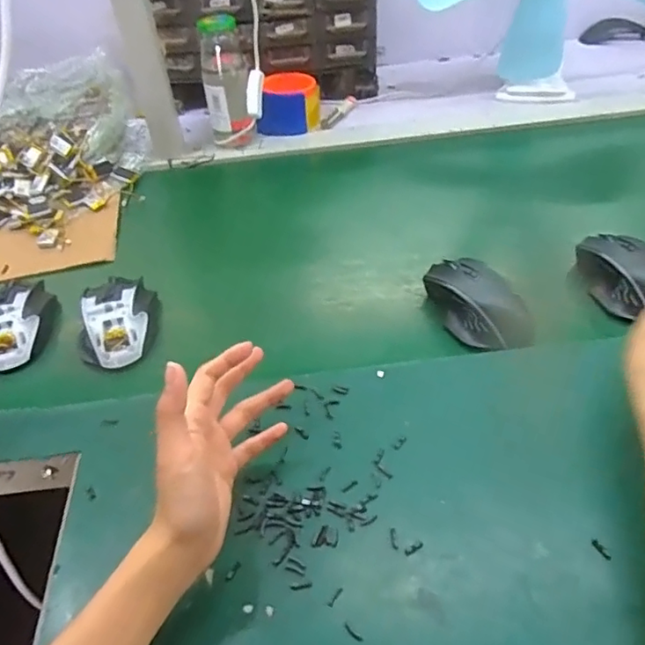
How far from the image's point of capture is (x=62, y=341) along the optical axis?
0.581 meters

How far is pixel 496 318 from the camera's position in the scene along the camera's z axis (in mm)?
520

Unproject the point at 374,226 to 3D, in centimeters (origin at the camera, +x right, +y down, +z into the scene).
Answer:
(8.2, -15.2, 89.9)

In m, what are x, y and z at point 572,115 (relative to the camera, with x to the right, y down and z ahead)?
(0.348, -0.288, 0.788)

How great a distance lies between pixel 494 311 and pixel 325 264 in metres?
0.419

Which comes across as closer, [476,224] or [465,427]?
[465,427]

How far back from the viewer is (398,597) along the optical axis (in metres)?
0.374

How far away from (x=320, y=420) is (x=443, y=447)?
10.0 cm

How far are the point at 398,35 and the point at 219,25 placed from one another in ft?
1.308

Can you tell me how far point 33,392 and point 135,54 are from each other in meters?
0.414

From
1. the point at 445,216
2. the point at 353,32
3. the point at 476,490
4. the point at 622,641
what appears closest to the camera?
the point at 622,641

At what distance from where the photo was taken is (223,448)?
0.406m

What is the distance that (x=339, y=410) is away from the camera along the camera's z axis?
1.571 ft

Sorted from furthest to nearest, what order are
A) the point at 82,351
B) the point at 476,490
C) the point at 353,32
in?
the point at 353,32
the point at 82,351
the point at 476,490

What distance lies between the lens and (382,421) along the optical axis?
465mm

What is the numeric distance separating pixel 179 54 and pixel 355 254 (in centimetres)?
39.7

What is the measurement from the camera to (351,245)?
2.960ft

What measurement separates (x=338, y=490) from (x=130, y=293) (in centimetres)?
28.5

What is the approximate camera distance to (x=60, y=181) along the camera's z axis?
2.359ft

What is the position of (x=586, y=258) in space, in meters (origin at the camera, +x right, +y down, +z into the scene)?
(0.265, -0.065, 0.575)

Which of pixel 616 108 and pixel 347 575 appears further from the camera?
pixel 616 108

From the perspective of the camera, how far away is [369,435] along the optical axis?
0.459 metres

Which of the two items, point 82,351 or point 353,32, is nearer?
point 82,351
